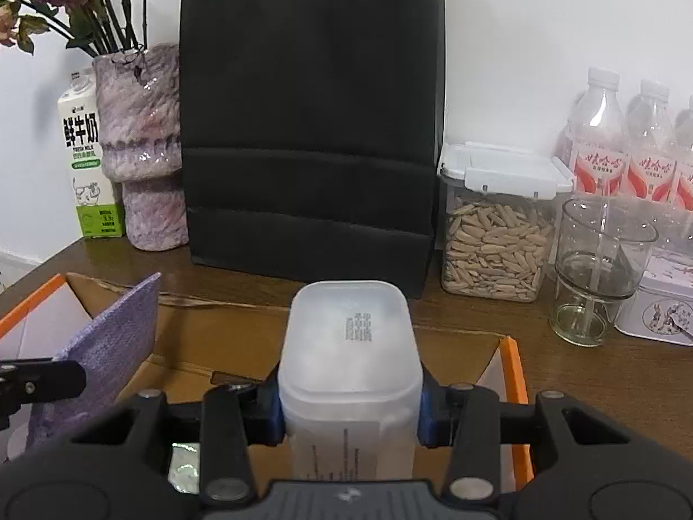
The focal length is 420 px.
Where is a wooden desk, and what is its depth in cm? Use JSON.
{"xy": [630, 396], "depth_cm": 25.9}
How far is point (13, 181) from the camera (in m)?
0.672
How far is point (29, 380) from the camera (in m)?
0.147
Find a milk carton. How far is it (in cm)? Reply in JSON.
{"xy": [89, 162], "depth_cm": 45.4}
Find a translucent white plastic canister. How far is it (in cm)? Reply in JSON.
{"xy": [351, 346], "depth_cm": 11.1}
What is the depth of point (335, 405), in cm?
9.5
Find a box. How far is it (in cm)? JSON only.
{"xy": [468, 352], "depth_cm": 23.1}
